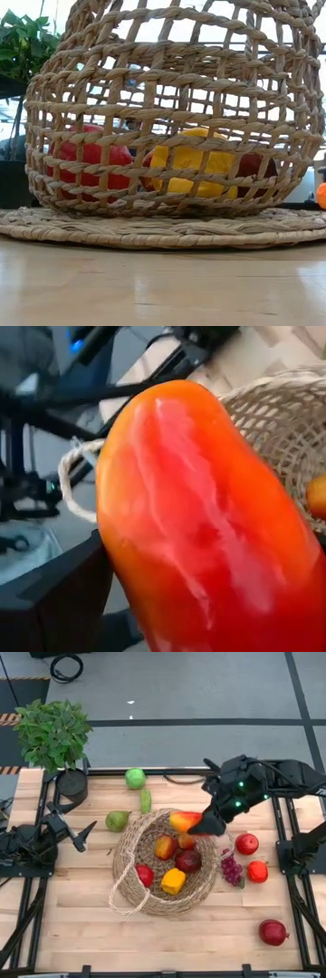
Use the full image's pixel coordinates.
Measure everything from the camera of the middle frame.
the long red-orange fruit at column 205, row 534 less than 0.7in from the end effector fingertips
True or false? false
